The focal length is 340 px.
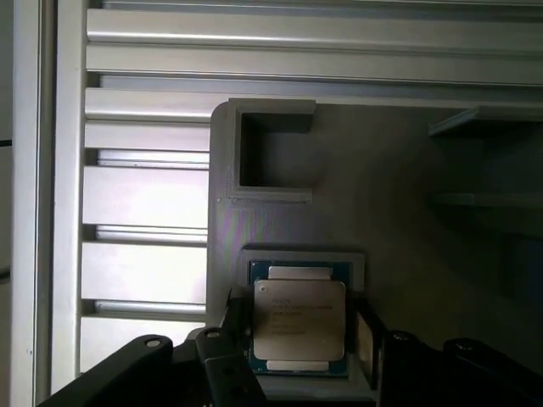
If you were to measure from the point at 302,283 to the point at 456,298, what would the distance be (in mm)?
78

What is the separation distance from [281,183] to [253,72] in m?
0.059

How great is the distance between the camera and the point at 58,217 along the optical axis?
174 millimetres

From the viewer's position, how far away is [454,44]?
168 millimetres

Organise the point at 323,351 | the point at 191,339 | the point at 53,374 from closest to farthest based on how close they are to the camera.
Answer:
the point at 191,339, the point at 323,351, the point at 53,374

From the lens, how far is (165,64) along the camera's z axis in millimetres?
171

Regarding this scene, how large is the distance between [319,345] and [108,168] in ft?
0.451

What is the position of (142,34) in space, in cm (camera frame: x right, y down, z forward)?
(-6.6, -8.9, 17.0)

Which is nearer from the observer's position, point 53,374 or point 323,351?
point 323,351

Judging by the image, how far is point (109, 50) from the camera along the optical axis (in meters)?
0.170

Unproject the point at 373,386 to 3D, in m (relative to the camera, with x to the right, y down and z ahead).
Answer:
(0.034, 0.060, 0.112)

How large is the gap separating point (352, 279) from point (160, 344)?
3.53 inches

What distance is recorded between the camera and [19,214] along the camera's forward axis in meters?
0.173

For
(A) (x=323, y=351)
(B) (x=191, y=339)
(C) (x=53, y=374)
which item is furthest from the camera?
(C) (x=53, y=374)

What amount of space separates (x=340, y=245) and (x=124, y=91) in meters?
0.135

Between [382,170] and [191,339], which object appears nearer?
[191,339]

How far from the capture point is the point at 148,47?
0.559 feet

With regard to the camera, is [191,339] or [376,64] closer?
[191,339]

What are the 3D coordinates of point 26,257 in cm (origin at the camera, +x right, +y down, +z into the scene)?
(-12.8, 2.6, 17.3)

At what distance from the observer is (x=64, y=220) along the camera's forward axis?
0.571 feet

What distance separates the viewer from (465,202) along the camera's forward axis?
0.132m

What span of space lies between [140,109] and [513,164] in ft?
0.580

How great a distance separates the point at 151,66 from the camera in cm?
17.1
